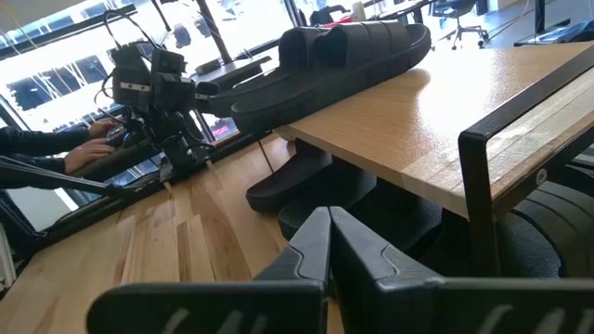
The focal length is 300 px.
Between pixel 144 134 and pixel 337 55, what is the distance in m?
0.549

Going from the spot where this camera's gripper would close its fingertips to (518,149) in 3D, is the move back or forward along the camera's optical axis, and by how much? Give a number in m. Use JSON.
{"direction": "forward", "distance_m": 0.034}

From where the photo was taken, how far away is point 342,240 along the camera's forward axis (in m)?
0.081

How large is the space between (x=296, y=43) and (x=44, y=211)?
79.8 centimetres

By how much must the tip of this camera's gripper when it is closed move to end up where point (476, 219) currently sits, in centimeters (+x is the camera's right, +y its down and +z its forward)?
(6.5, 0.4, 2.1)

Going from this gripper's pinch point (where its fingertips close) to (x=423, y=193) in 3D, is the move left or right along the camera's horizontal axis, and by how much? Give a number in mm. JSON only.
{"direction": "right", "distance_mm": 51}

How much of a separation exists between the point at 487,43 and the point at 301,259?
4166mm

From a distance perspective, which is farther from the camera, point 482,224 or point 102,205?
point 102,205

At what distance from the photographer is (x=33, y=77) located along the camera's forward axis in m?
1.986

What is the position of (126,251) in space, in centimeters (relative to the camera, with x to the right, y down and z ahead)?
(-29.5, 14.0, 50.1)

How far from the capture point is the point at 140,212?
627 millimetres

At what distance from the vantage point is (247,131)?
30.2 centimetres

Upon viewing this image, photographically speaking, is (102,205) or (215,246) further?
(102,205)

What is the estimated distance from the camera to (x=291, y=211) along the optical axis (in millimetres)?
371

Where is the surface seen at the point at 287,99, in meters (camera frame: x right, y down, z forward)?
(-0.015, -0.065, 0.286)

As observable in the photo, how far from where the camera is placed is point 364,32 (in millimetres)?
298

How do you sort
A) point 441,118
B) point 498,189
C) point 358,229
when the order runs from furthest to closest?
point 441,118
point 498,189
point 358,229

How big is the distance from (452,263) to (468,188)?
0.465 feet

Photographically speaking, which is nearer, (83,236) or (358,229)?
(358,229)

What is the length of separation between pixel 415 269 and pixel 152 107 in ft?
2.233

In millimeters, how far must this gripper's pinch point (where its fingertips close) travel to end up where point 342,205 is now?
246

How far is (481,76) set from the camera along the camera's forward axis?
0.236m

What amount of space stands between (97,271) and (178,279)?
193 millimetres

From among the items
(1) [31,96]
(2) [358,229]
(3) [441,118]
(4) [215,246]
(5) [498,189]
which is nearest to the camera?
(2) [358,229]

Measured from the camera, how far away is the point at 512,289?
0.035 meters

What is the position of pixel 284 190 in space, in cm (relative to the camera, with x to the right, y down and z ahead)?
(-2.6, 3.2, 43.3)

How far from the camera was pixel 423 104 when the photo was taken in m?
0.231
